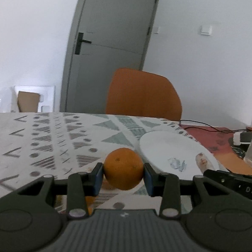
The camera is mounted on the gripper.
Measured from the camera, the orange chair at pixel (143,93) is 875 mm away.
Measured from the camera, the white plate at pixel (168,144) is 413 mm away.
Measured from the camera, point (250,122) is 706 mm away.
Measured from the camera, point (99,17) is 1334 mm away.
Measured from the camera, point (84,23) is 1313 mm away.
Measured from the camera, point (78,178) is 94 mm away.
